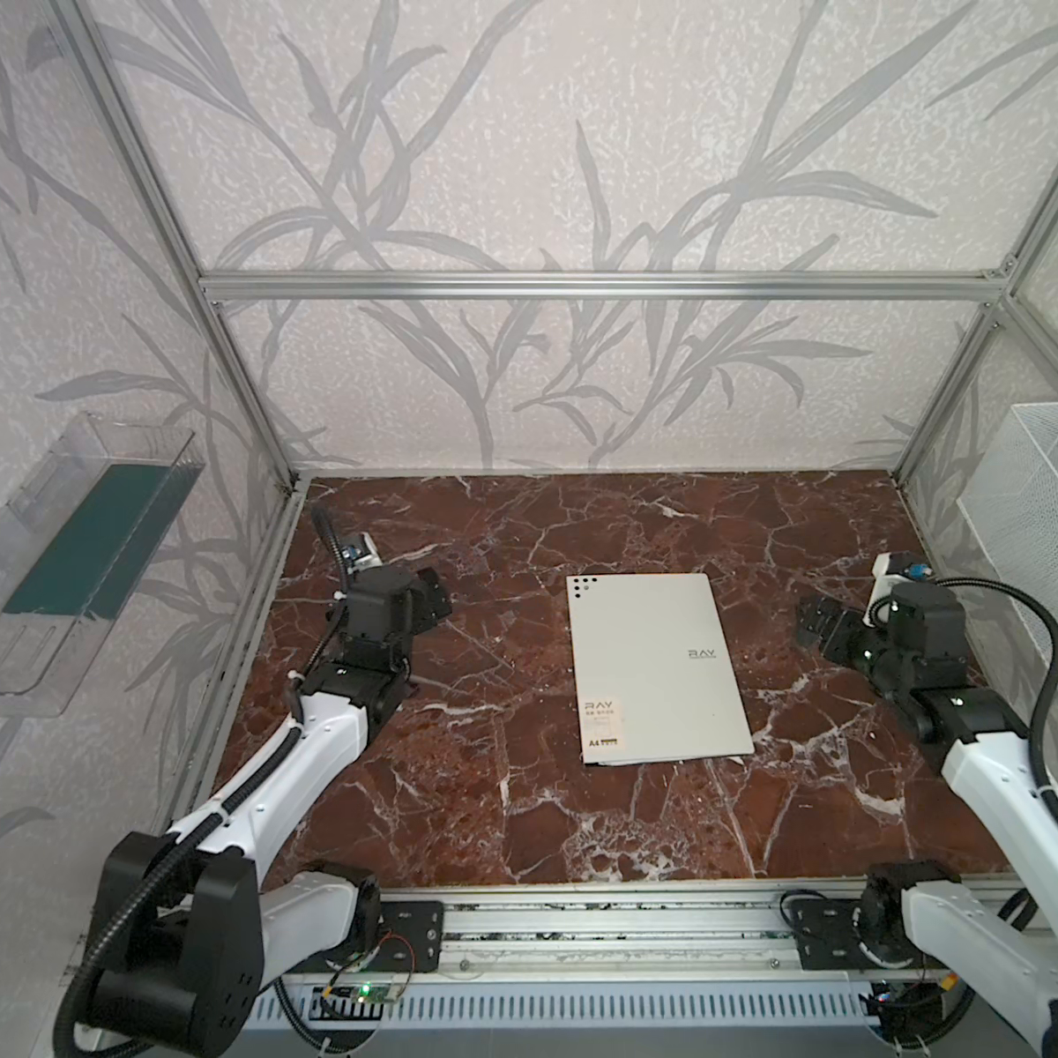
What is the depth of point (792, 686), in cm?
96.9
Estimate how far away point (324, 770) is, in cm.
54.5
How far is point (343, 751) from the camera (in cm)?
56.9
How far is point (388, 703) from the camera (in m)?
0.618
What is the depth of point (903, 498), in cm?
123.9
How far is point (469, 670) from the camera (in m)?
0.974
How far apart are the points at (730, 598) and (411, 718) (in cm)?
53.4
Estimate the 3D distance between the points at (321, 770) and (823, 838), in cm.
63.9
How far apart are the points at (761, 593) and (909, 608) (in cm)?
44.6
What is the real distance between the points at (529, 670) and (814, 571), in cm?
51.0
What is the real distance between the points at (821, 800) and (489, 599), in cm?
56.2
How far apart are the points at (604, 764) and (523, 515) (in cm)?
47.9
